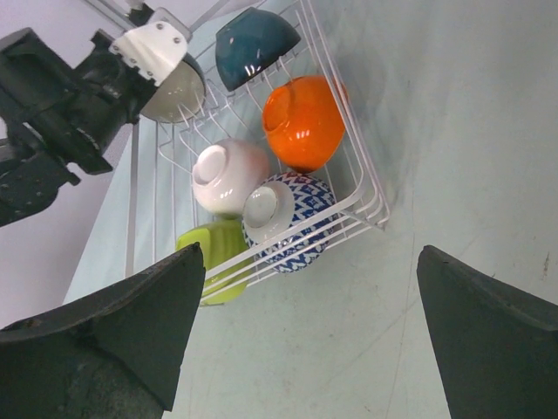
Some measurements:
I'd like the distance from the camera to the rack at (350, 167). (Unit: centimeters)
43.7 cm, roughly.

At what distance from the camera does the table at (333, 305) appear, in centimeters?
The camera is 39.3 cm from the table at (333, 305).

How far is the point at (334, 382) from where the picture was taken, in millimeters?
Somewhere near 364 mm.

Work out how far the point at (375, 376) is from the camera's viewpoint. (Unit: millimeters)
Its depth is about 340 mm.

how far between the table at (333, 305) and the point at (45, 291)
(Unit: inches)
I'd say 26.9 in.

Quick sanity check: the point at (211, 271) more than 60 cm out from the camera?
nope

